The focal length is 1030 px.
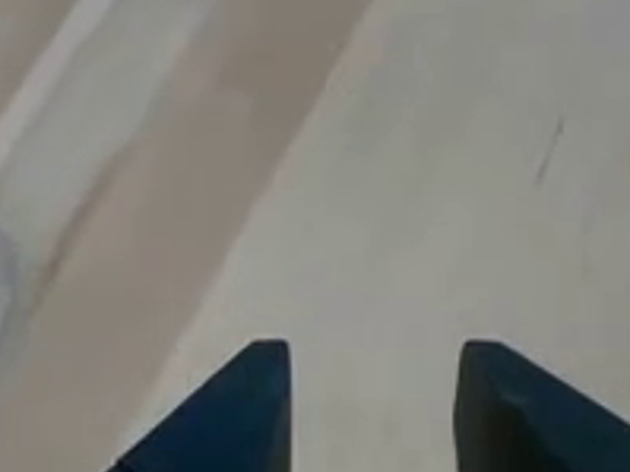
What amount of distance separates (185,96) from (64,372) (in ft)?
0.322

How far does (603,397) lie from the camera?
0.292 meters

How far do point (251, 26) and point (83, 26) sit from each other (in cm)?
5.9

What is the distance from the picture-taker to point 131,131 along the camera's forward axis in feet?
1.106

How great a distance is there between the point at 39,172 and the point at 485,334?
15.2cm

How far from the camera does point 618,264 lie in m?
0.305

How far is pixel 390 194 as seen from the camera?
320mm

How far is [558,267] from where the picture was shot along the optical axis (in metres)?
0.306

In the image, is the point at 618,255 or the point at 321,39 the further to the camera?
the point at 321,39

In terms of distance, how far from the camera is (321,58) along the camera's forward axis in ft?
1.113

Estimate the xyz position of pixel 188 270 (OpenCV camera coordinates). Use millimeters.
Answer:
(-39, 11, 318)

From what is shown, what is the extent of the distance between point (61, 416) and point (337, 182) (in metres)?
0.110

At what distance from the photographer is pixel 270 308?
0.311 metres

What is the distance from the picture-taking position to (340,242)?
316 millimetres

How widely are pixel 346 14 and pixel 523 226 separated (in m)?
0.094

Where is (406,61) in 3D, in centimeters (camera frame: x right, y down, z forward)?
(3.0, -5.7, 33.6)

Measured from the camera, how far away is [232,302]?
1.025 feet

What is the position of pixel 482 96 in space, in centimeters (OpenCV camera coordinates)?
(5.3, -4.5, 32.9)

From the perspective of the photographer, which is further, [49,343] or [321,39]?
[321,39]

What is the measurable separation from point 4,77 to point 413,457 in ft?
0.615
